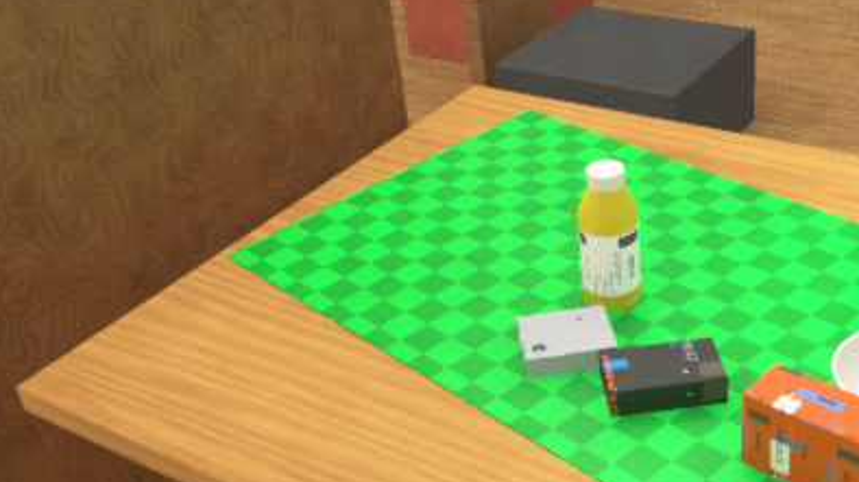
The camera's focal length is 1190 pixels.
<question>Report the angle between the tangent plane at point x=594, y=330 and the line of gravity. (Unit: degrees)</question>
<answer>90</answer>
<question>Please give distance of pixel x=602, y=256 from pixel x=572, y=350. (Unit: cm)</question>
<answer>9.0</answer>
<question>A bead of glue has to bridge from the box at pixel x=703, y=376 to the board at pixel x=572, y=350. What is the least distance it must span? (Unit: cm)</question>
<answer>0.8</answer>
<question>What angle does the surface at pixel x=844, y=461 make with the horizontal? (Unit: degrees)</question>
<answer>90</answer>
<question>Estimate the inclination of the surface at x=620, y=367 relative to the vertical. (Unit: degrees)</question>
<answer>90</answer>
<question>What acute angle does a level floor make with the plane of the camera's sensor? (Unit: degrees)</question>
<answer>60</answer>
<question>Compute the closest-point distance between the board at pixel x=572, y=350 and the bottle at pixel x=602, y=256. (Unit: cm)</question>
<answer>1.8</answer>
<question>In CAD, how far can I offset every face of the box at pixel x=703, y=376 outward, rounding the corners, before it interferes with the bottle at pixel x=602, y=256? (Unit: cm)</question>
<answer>8.5</answer>
